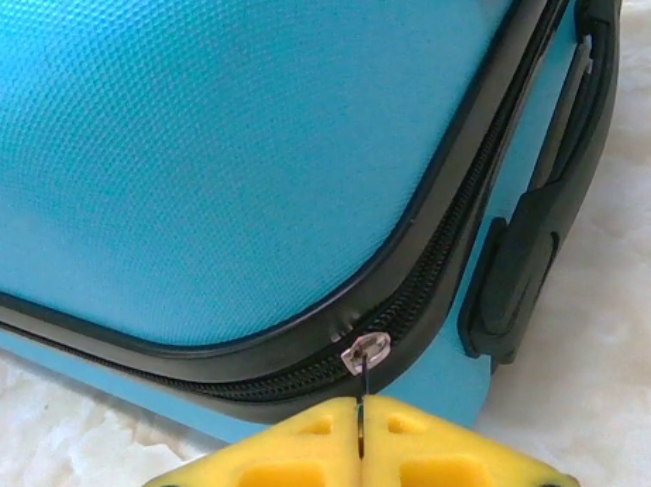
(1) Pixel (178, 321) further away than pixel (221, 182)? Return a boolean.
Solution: True
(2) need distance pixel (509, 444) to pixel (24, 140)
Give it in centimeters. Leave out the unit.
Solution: 18.7
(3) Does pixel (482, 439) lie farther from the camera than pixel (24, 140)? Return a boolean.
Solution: False
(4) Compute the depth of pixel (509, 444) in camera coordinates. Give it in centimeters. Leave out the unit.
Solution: 20.6
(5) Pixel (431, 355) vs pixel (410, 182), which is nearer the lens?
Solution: pixel (410, 182)
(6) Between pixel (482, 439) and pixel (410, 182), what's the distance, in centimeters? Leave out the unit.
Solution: 6.8
